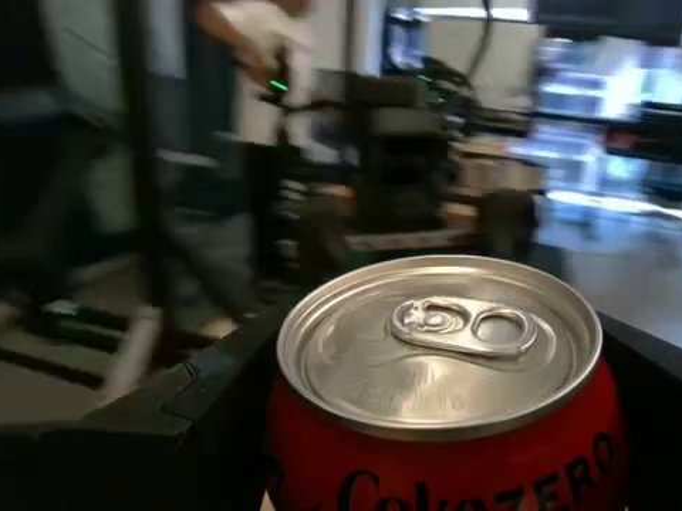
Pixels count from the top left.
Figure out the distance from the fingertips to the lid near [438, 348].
The straight-line distance between the gripper tips and the lid near [438, 348] is 0.031 m.
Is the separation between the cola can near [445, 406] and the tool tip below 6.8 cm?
yes
